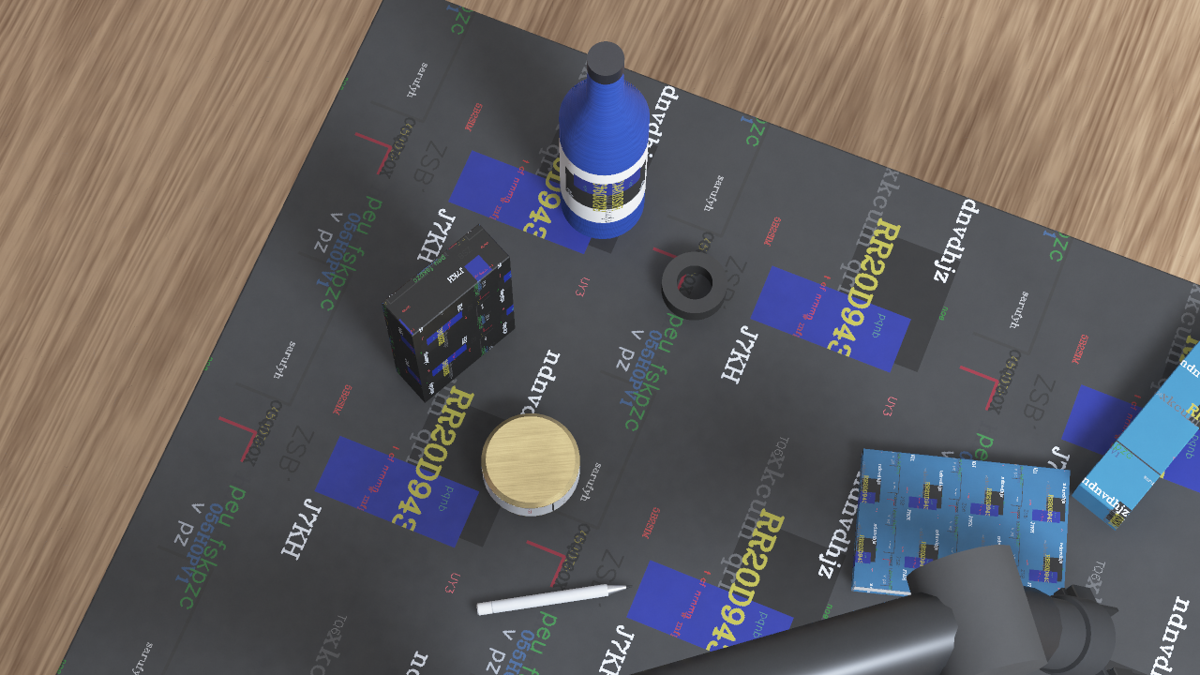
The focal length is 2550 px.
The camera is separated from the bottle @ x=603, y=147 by 2.1 m.
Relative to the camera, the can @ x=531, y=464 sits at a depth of 2.2 m.
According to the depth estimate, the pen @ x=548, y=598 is 2.2 m from the camera.
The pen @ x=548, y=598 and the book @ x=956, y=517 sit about 0.4 m from each other.
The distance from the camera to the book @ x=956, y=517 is 2.2 m.
